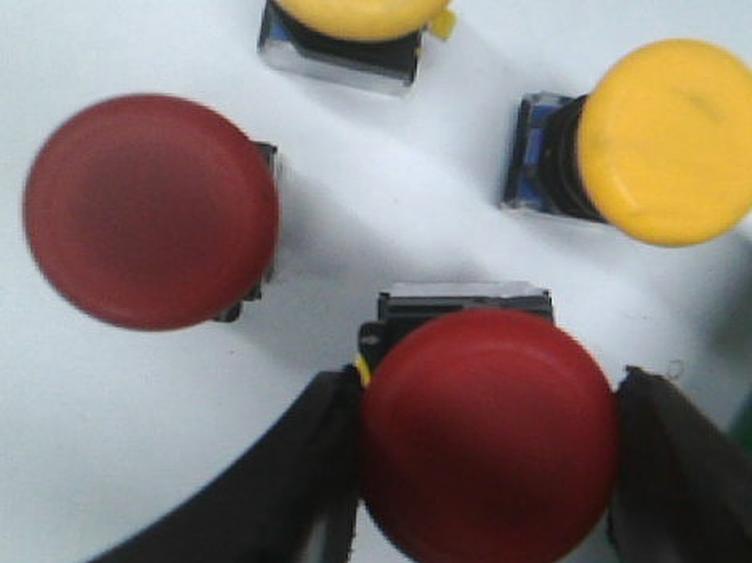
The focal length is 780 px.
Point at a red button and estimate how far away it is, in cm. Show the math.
Pixel: (154, 214)
Endpoints: (151, 95), (151, 329)
Span in the image = 329 − 95 = 234 px
Actual span ≈ 3.8 cm
Distance = focal length × actual span / span in the image = 780 × 3.8 / 234 = 12.7 cm
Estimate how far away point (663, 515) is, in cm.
9.9
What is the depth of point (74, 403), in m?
0.195
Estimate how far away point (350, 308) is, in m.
0.208
